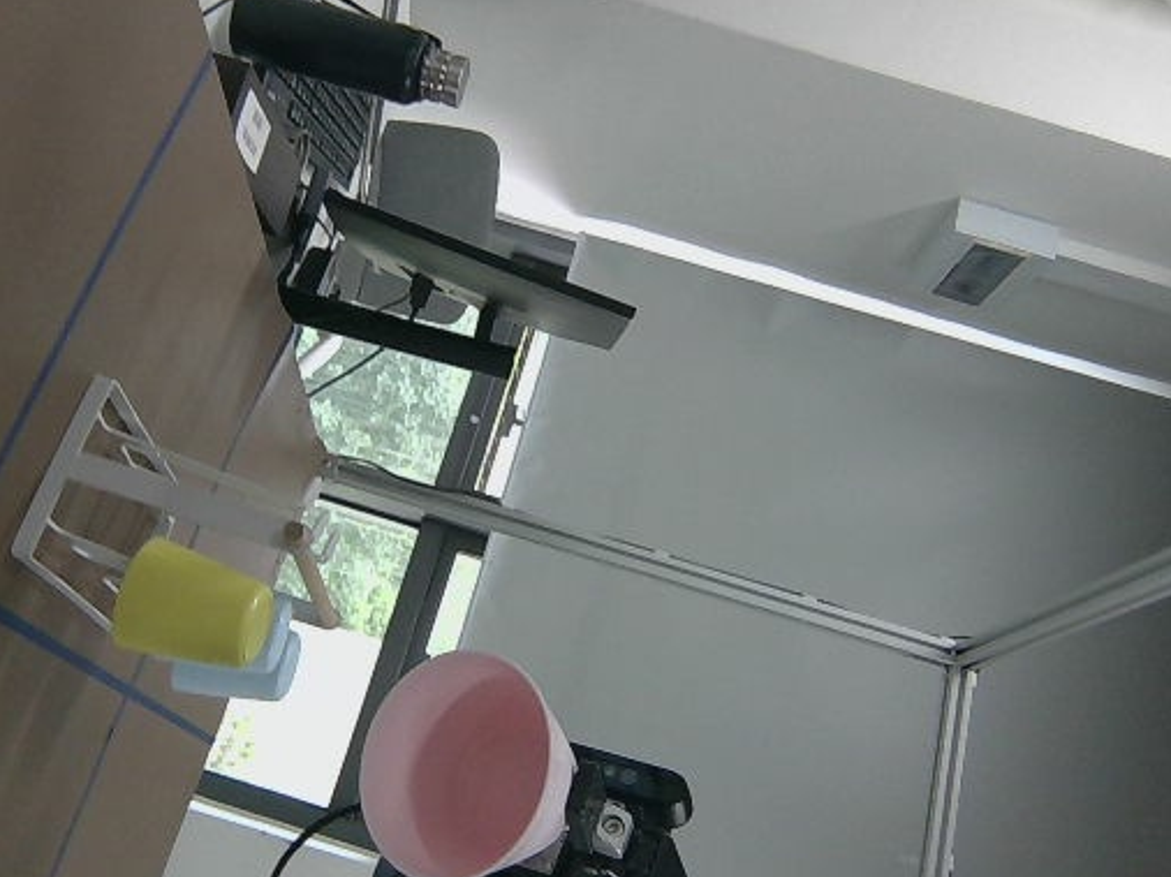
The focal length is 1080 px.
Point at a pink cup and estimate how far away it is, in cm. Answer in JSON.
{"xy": [470, 762], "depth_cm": 55.2}
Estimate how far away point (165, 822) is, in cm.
124.4
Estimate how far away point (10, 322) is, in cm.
60.4
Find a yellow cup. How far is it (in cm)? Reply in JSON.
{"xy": [186, 607], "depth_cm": 68.1}
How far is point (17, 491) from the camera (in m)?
0.671
